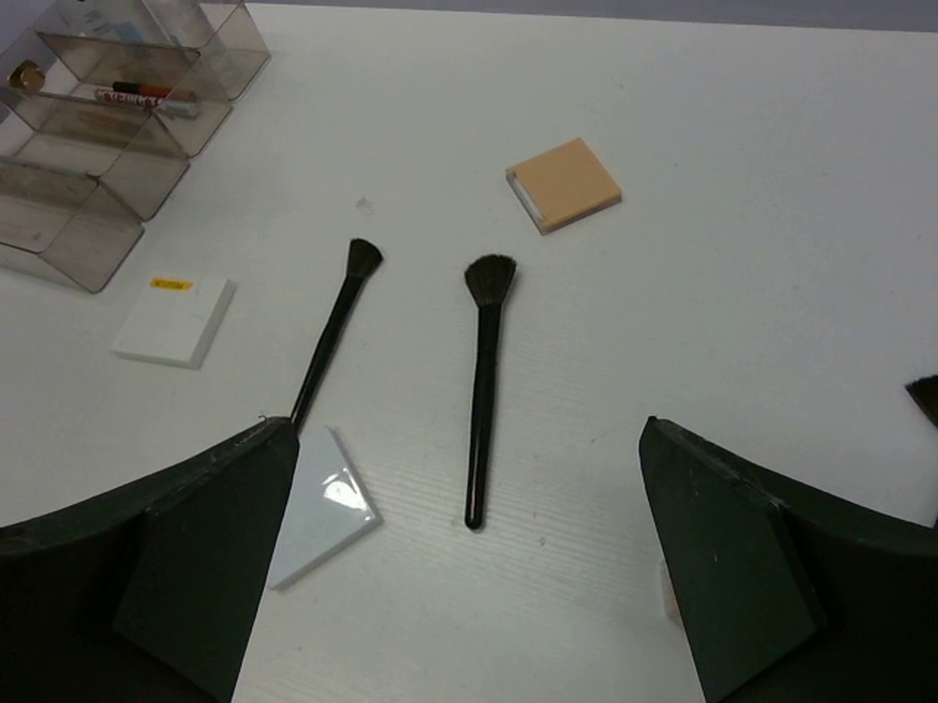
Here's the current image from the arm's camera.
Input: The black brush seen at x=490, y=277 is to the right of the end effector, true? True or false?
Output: True.
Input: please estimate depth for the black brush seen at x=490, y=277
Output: 41 centimetres.
